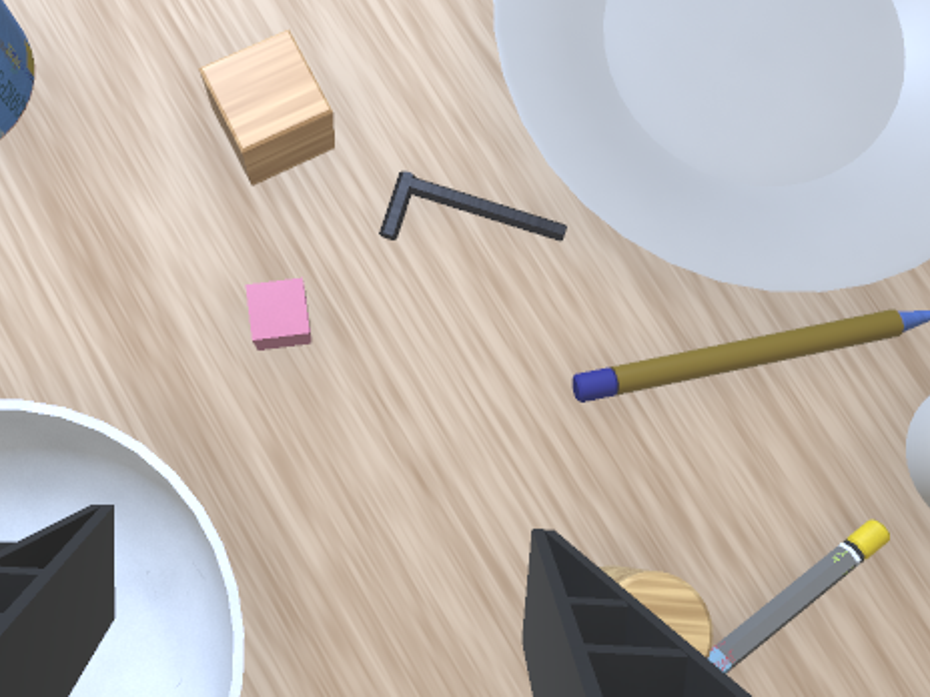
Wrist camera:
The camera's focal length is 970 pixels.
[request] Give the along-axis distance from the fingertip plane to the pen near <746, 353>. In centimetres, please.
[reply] 19.4
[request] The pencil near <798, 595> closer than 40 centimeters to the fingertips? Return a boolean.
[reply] true
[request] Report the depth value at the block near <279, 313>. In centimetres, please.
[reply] 31.7
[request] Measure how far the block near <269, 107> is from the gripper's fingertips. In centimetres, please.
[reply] 20.9
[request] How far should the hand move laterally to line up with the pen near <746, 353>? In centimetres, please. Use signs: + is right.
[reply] +12.9
